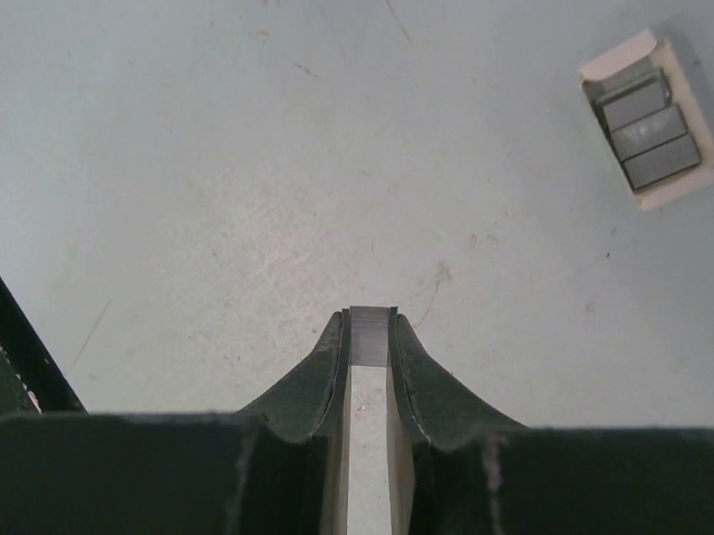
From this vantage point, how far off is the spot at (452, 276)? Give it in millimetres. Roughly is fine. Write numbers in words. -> Two hundred thirty-nine millimetres
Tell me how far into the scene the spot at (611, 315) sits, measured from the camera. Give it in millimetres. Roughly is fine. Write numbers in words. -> Two hundred nineteen millimetres
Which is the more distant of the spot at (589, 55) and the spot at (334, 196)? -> The spot at (334, 196)
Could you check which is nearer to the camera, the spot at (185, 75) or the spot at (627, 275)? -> The spot at (627, 275)
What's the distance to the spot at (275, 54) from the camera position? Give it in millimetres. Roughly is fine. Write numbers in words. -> Two hundred forty-two millimetres
